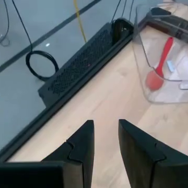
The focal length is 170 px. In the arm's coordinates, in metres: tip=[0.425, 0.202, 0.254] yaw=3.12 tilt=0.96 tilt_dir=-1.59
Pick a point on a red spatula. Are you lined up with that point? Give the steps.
Red spatula: at (160, 62)
Spot straight below the gripper: (94, 182)
Gap right in the picture ~ 0.185 m
Gap up in the picture ~ 0.291 m
Picture right, in the arm's axes = (cos(yaw), sin(yaw)) = (cos(3.12), sin(3.12)) = (-1.000, 0.022)
Picture up, in the arm's axes = (-sin(yaw), cos(yaw)) = (-0.022, -1.000)
Move = gap right * picture right + gap up * picture up = 0.185 * (-1.000, 0.022) + 0.291 * (-0.022, -1.000) = (-0.191, -0.287) m
Goal = tip + move = (0.425, 0.202) + (-0.191, -0.287) = (0.234, -0.085) m
Length of the move = sqrt((-0.191)**2 + (-0.287)**2) = 0.345 m
Lined up (within 0.02 m)? 0.345 >= 0.02, so no
